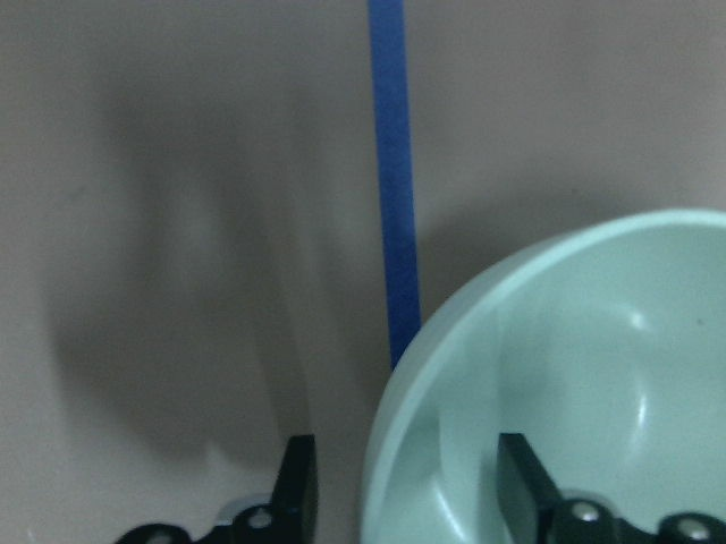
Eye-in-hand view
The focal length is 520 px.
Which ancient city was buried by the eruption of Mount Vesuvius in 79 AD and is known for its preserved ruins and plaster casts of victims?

Pompeii

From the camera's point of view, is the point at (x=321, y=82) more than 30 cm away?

no

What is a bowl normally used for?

Holding food or liquid

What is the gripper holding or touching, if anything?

The gripper's fingers are on either side of the bowl's rim, but it isn't clear whether they are touching it.

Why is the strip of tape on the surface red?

The strip on the surface is blue, not red.

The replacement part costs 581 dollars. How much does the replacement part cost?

581 dollars

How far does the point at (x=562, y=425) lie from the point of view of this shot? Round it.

16 cm

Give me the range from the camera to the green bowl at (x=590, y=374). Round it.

16 cm

